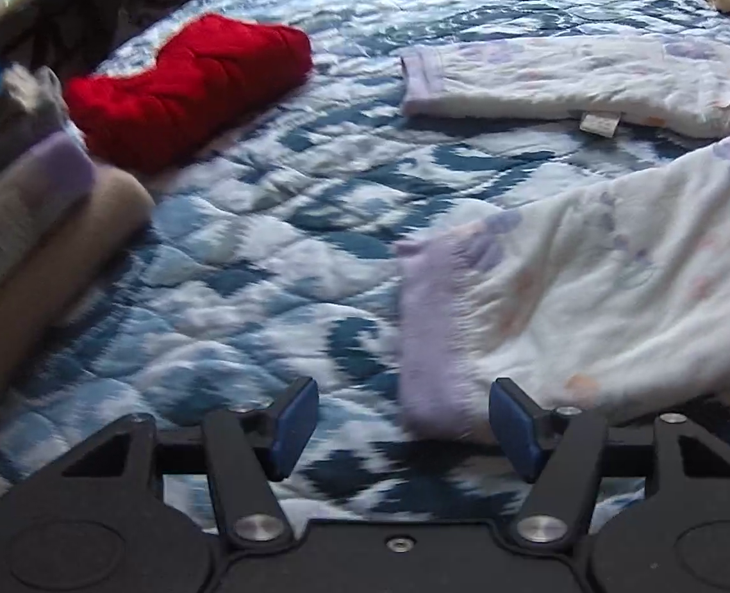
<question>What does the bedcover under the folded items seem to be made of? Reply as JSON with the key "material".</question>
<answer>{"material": "quilted fabric"}</answer>
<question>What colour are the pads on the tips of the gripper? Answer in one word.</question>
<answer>Blue</answer>
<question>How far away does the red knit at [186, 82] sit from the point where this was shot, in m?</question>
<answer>0.319 m</answer>
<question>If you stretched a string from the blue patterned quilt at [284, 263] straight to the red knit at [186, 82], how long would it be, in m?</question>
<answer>0.185 m</answer>
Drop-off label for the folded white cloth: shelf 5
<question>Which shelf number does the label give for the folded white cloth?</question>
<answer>The label gives shelf 5 for the folded white cloth.</answer>
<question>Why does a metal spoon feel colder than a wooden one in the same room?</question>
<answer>Metal conducts heat away from your hand faster than wood does.</answer>
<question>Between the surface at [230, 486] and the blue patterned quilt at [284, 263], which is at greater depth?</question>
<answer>the blue patterned quilt at [284, 263]</answer>
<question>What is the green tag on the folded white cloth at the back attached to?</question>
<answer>The tag is white, not green; it's on the cloth's edge.</answer>
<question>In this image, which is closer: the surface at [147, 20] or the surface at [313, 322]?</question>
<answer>the surface at [313, 322]</answer>
